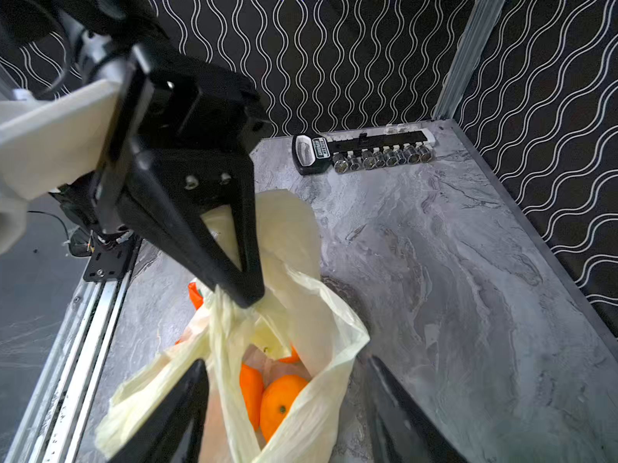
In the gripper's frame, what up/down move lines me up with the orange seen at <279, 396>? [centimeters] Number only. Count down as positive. 20.4
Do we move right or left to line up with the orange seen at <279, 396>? left
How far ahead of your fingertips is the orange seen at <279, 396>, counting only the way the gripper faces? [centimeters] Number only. 12.0
